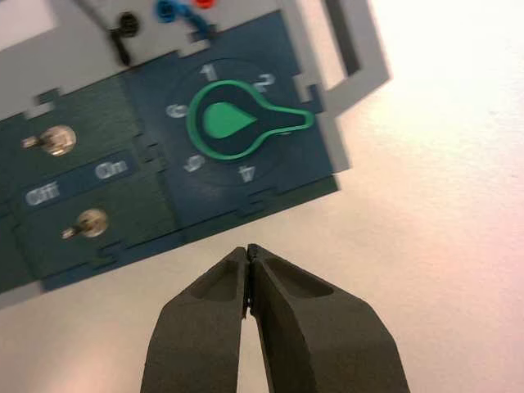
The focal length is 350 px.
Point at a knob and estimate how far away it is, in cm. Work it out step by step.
Location: (55, 141)
Edge pixels: (45, 131), (55, 155)
Apparent size = sqrt((55 - 45)**2 + (155 - 131)**2) = 26 px
Physical size ~ 1.6 cm
Depth = focal length * physical size / apparent size = 350 * 1.6 / 26 = 21.5 cm
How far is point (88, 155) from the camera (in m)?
0.214
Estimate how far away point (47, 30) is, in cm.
20.5
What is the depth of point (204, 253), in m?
0.235
